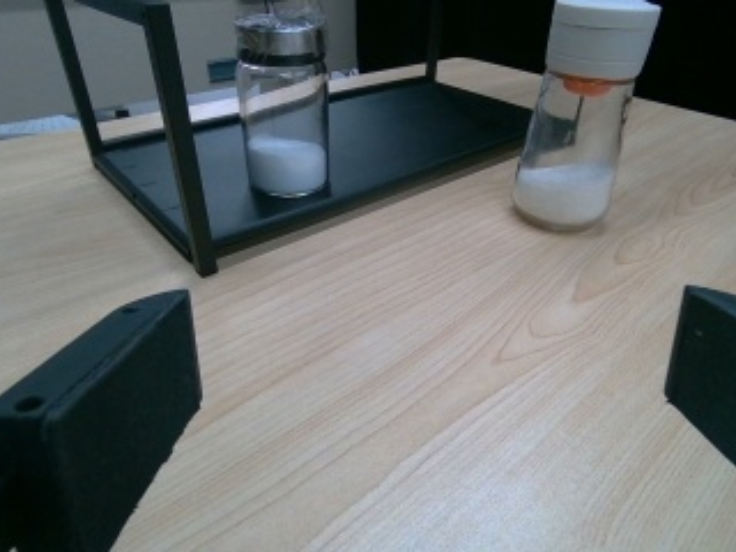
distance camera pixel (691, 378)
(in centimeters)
Roughly 8.5 centimeters.

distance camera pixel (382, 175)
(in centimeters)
Roughly 38.5 centimeters.

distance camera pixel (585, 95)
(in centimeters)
Roughly 29.4 centimeters.

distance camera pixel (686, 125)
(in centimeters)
Roughly 55.5 centimeters.

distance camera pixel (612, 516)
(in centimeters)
Roughly 17.2 centimeters.

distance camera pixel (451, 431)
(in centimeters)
Roughly 20.3 centimeters.

